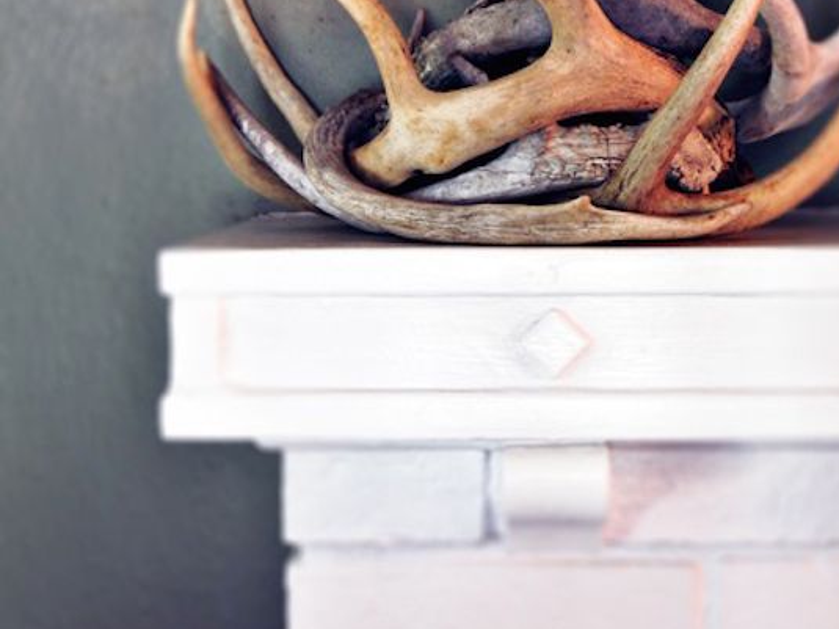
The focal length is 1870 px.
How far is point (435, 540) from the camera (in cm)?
103.5
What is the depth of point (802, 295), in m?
0.911
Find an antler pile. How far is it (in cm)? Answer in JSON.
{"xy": [562, 74], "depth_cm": 92.7}
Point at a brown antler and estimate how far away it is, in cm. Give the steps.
Pixel: (391, 209)
Opposite edges: (203, 119), (730, 228)
Apparent size = sqrt((730 - 203)^2 + (228 - 119)^2) = 538 px
Real size: about 27.3 cm
Distance = focal length * real size / apparent size = 1870 * 27.3 / 538 = 94.9 cm
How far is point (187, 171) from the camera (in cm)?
109.6
